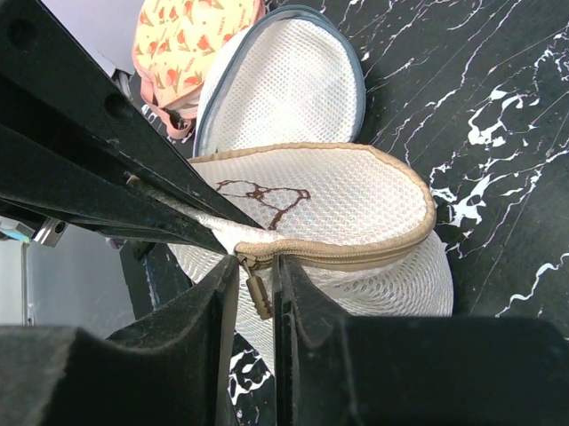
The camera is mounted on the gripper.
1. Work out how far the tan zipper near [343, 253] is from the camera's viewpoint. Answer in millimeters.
around 157 mm
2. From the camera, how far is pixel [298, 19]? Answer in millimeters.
around 343 mm
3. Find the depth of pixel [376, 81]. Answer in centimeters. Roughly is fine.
around 33 cm
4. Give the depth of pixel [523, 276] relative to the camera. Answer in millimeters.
around 230 mm
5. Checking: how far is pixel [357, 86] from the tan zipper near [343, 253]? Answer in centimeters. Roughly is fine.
around 20 cm
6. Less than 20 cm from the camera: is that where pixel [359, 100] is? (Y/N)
N
